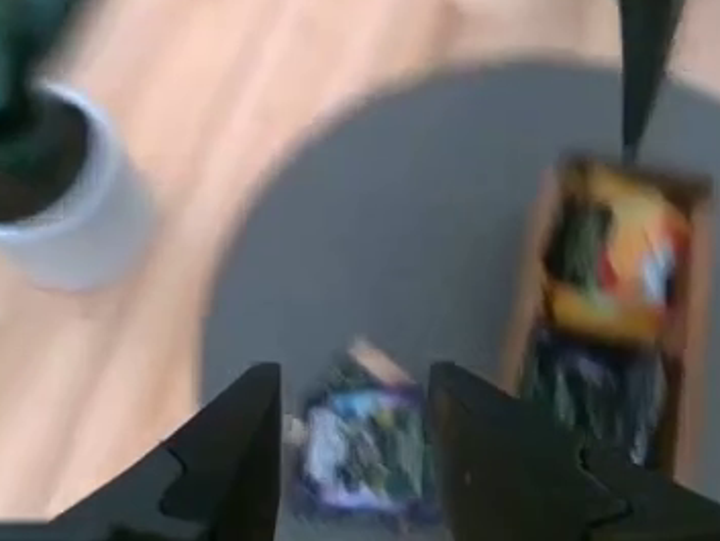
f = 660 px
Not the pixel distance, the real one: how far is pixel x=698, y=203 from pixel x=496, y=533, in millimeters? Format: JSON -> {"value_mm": 287}
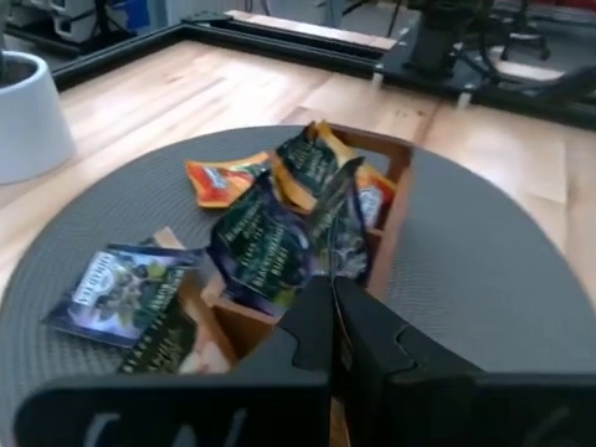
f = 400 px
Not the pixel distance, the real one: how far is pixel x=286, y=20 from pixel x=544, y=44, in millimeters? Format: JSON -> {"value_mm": 3620}
